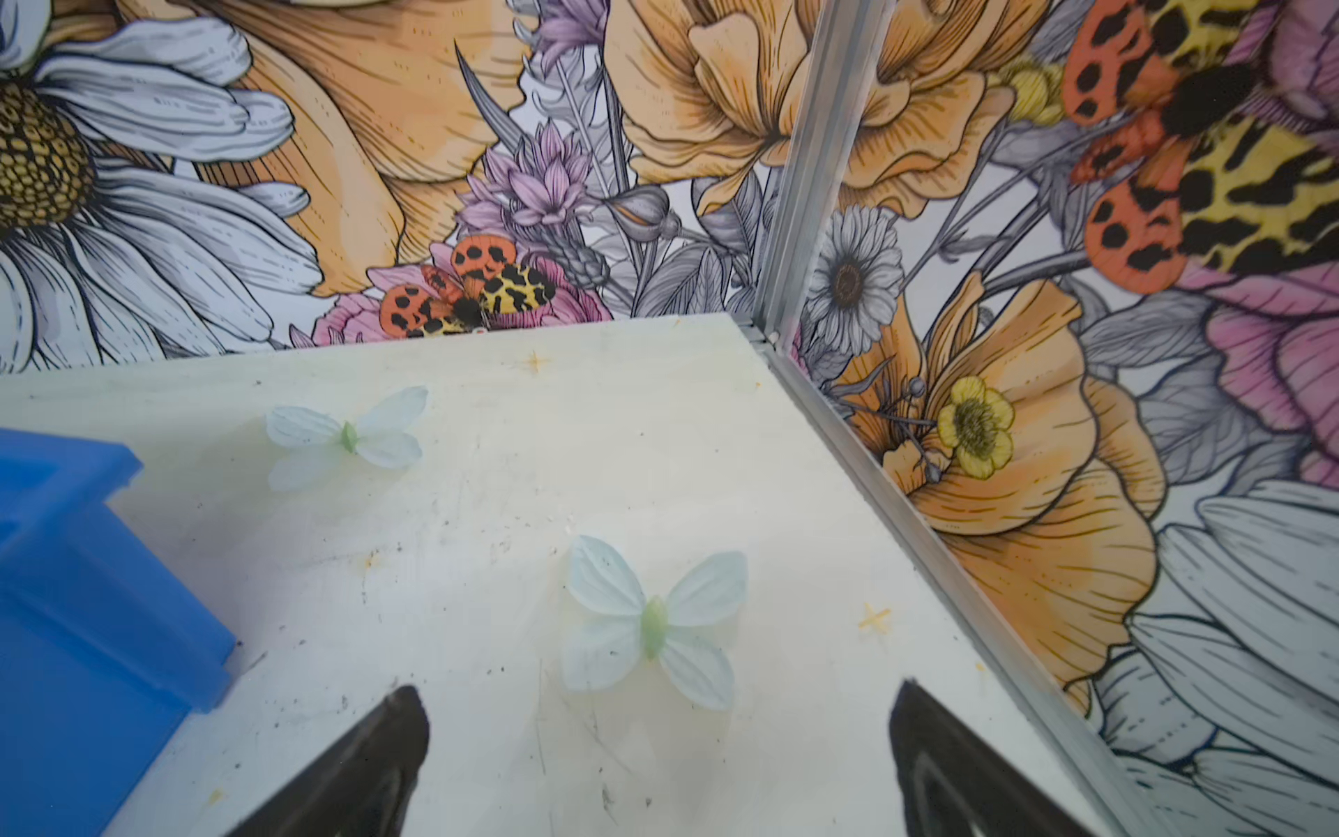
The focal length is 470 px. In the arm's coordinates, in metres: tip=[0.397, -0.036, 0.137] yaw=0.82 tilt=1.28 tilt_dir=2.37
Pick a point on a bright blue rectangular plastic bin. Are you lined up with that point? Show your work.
Bright blue rectangular plastic bin: at (114, 649)
Going straight down, the gripper lands at: (631, 829)
Gap right in the picture ≈ -0.185 m
Gap up in the picture ≈ 0.039 m
Picture right, in the arm's axes = (cos(yaw), sin(yaw)) = (cos(0.82), sin(0.82)) = (0.682, 0.731)
Picture up, in the arm's axes = (-sin(yaw), cos(yaw)) = (-0.731, 0.682)
Move = gap right × picture right + gap up × picture up = -0.185 × (0.682, 0.731) + 0.039 × (-0.731, 0.682) = (-0.155, -0.109) m
Goal = tip + move = (0.397, -0.036) + (-0.155, -0.109) = (0.242, -0.145) m
Distance to move = √((-0.155)² + (-0.109)²) = 0.189 m
Lined up (within 0.02 m)? 0.189 ≥ 0.02, so no
